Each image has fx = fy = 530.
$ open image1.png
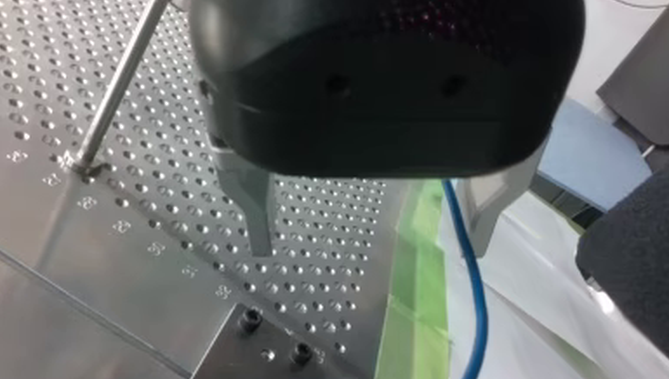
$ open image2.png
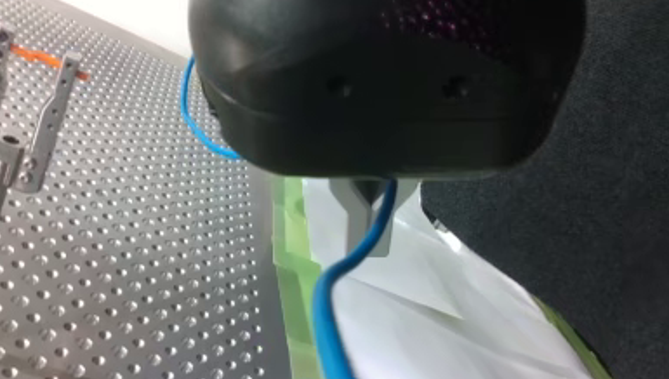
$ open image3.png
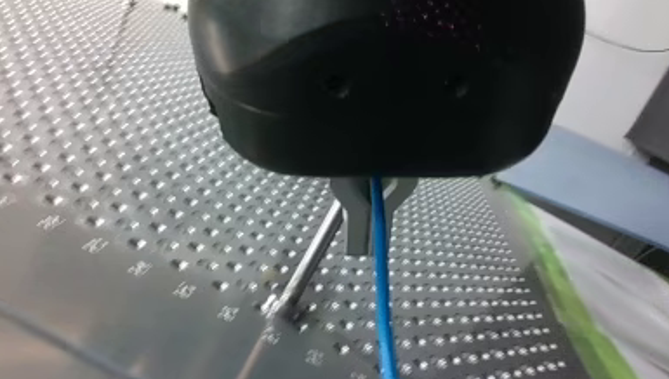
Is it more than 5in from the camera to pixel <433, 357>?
Yep.
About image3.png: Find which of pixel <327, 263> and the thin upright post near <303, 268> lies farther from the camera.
I think pixel <327, 263>.
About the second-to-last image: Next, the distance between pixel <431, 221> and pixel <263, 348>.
I'd say 22.3in.
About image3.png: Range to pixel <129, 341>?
Pixel <129, 341> sits about 6.9in away.
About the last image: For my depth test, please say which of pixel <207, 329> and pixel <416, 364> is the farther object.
The more distant is pixel <416, 364>.
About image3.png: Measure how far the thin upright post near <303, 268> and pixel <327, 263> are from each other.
Somewhere around 2.8in.
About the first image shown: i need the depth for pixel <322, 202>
15.9in.
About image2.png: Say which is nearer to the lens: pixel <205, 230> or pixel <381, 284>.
Should be pixel <205, 230>.
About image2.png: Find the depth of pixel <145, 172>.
The depth is 19.1in.
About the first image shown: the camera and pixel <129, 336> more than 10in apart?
Nope.
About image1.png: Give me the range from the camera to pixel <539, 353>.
Looks like 17.3in.
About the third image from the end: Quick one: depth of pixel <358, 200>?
17.6in, roughly.
